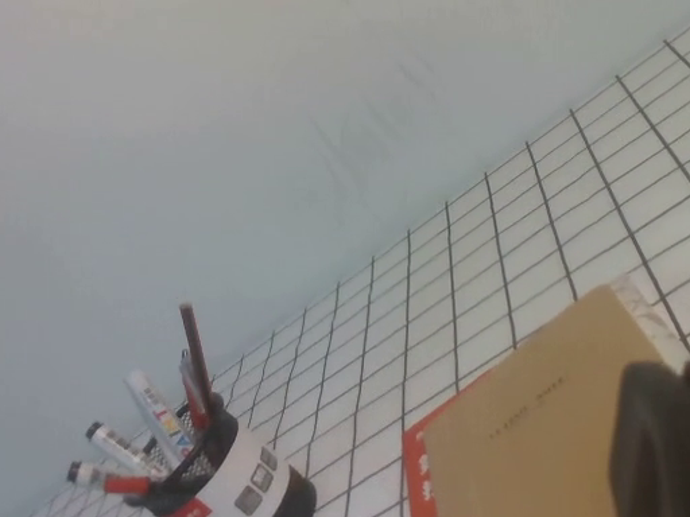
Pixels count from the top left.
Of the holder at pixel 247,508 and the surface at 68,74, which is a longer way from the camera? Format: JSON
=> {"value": "surface at 68,74"}
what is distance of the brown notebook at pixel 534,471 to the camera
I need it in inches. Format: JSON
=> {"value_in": 15.5}
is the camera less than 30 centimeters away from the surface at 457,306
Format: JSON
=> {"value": false}
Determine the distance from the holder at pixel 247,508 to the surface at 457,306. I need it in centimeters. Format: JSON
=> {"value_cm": 22.4}
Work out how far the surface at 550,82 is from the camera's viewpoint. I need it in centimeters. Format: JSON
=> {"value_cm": 75.9}
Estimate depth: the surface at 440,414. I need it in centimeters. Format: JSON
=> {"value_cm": 50.0}
